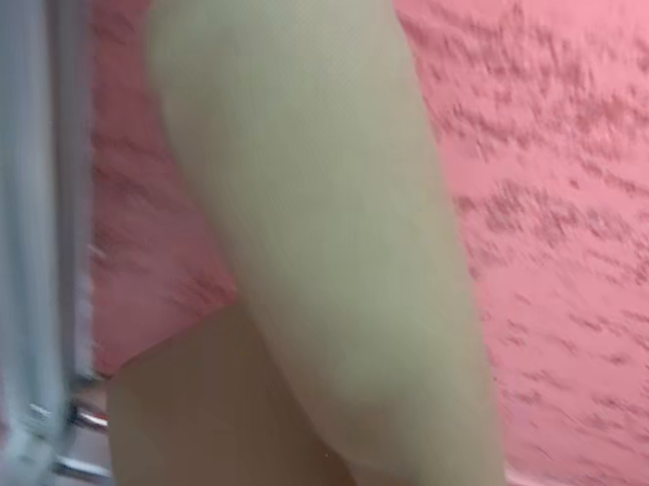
quick q: the surface at <626, 40> farther from cam than the surface at <459, 160>?
No.
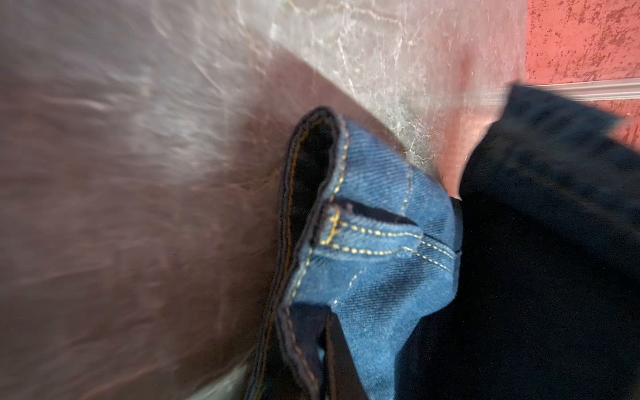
quick q: the surface at <224, 249> farther from cam than the surface at <397, 65>?
No.
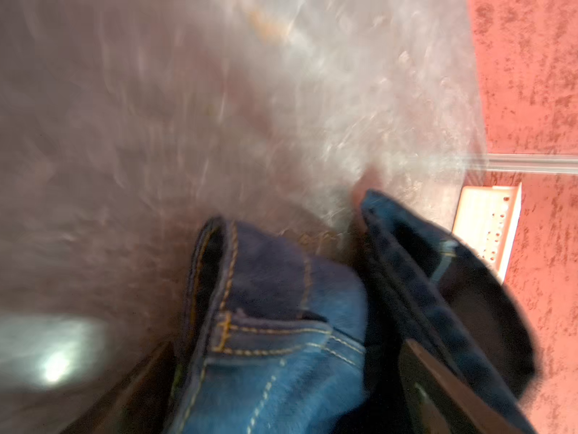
quick q: the surface at <349, 139> farther from cam than the surface at <281, 43>?
Yes.
